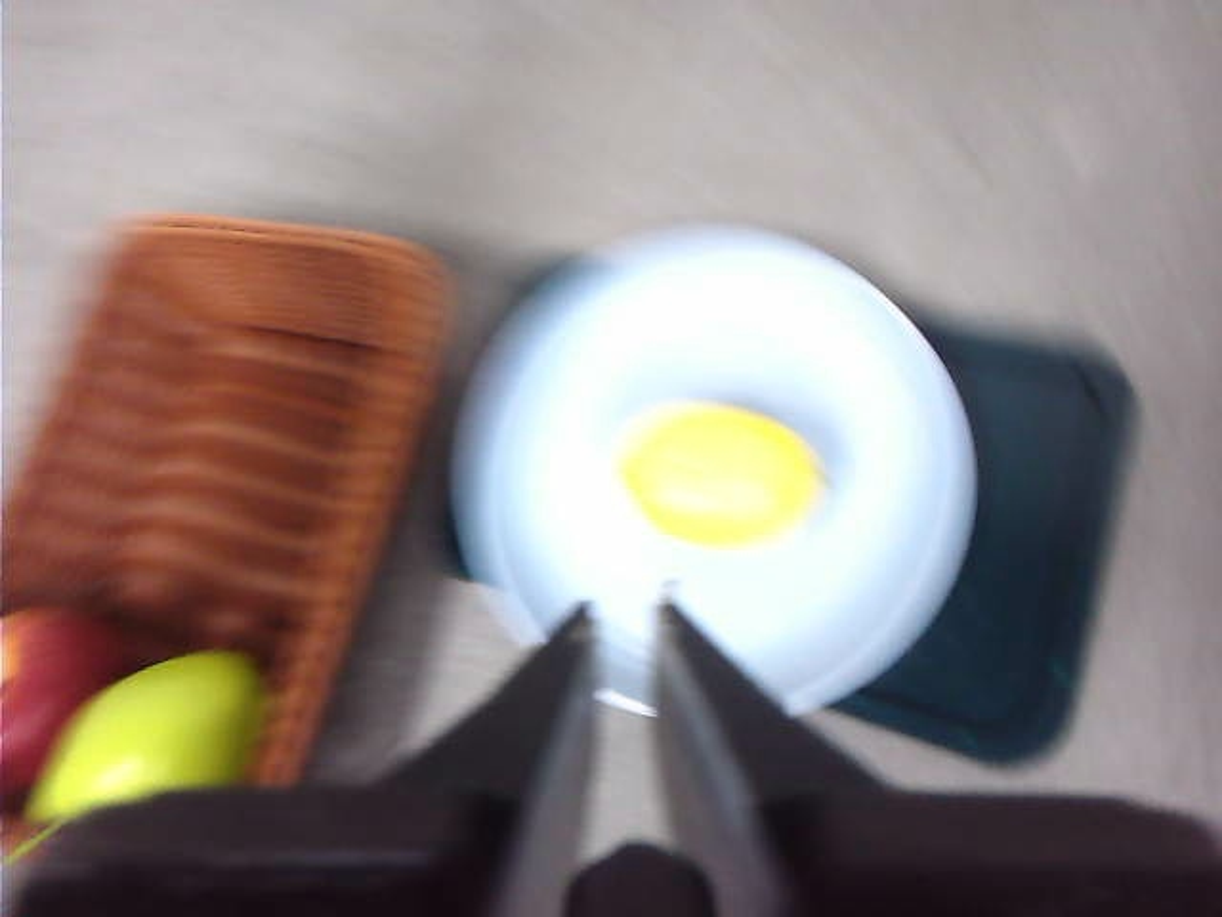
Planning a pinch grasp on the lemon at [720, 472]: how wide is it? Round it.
5 centimetres
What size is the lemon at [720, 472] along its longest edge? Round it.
8 centimetres
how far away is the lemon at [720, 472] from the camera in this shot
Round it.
31 centimetres
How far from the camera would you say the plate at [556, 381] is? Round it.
38 centimetres
